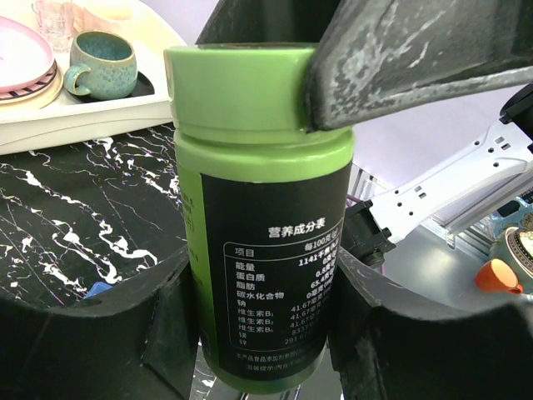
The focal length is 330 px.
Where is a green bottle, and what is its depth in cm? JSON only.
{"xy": [263, 182], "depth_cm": 7.2}
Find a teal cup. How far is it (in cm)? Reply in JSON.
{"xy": [102, 71], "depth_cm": 51.9}
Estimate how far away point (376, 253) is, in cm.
43.1
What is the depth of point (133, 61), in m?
0.555
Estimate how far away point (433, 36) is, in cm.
6.3
